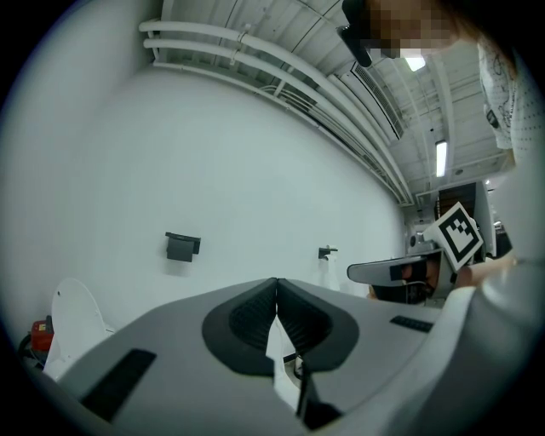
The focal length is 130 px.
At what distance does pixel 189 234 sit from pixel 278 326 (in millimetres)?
676

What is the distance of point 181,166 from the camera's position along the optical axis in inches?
26.01

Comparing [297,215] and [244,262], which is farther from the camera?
[297,215]

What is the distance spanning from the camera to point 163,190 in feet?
1.97

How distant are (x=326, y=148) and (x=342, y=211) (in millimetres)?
799

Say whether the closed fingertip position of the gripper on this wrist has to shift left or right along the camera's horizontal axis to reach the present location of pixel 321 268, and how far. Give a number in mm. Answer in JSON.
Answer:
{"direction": "right", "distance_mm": 433}

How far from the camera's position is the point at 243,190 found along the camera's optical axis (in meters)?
0.84

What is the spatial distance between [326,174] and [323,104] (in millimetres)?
749

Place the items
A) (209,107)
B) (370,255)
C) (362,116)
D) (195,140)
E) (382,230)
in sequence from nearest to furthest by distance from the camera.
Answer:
(195,140)
(209,107)
(362,116)
(370,255)
(382,230)

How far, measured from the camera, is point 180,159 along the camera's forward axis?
2.162 ft

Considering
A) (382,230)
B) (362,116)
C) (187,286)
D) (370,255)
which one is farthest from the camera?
(382,230)

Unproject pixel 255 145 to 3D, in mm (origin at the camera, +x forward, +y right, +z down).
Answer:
(931, -142, -569)

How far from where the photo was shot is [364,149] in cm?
160.7

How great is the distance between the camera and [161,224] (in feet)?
1.89

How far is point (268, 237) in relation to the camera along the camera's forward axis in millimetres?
880

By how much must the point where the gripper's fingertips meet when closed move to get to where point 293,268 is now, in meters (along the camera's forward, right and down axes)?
(0.831, 0.148, 0.341)

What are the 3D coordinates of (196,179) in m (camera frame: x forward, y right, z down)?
(0.699, -0.466, -0.232)

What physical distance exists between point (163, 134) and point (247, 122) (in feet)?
2.12

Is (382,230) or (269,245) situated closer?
(269,245)

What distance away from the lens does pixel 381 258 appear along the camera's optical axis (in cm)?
190.7

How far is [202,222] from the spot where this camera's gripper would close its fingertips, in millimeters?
715

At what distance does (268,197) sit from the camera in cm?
92.5

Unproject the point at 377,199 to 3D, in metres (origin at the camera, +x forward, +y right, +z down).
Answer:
(2.082, 2.023, -0.342)

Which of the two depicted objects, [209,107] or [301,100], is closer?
[209,107]

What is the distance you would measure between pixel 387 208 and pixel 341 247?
231.0 centimetres

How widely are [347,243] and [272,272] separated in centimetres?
97.9

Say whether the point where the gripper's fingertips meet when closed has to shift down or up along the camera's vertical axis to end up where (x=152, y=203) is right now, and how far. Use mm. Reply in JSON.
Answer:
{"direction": "up", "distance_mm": 133}
